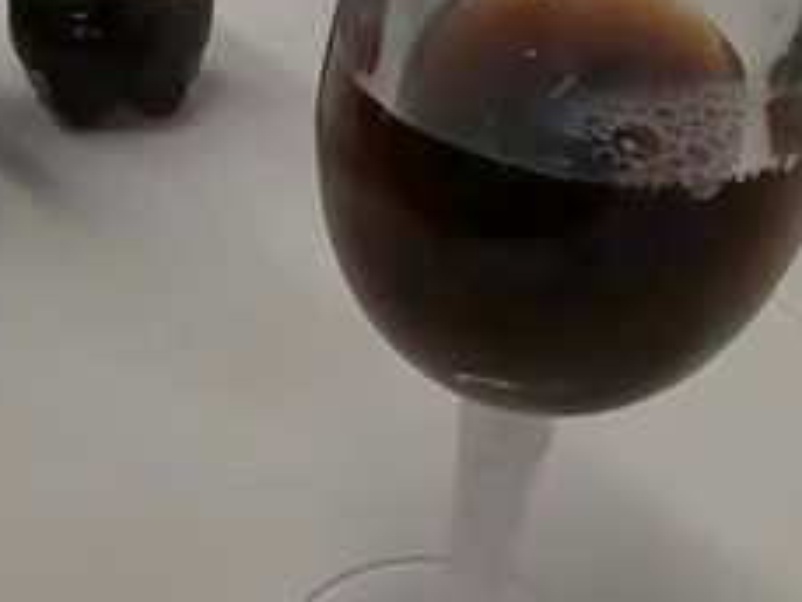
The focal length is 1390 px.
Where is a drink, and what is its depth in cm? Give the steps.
Position in the image: (555, 232)
Edge pixels: (409, 53), (724, 342)
Size in pixels = √((724 - 409)² + (342 - 53)²) = 427 px
Real size ≈ 5.9 cm
Distance = focal length · real size / size in pixels = 1390 · 5.9 / 427 = 19.2 cm
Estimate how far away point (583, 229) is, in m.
0.176
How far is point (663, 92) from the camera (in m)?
0.169
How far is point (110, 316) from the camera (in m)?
0.355
